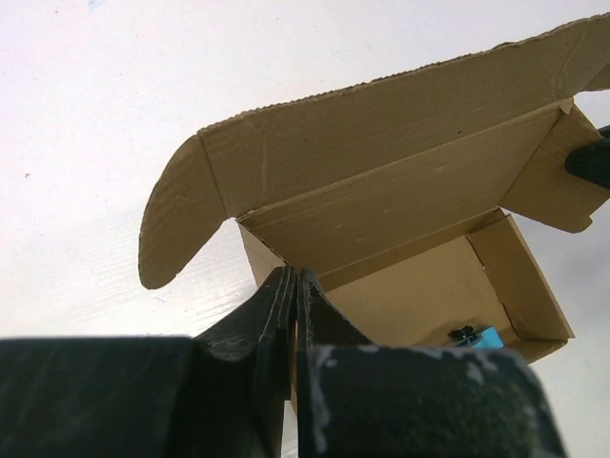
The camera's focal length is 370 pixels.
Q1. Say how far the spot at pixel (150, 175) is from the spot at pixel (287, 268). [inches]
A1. ~7.7 inches

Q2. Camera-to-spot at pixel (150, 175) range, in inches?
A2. ~11.3 inches

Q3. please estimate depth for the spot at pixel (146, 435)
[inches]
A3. ~1.2 inches

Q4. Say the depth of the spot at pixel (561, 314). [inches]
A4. ~9.7 inches

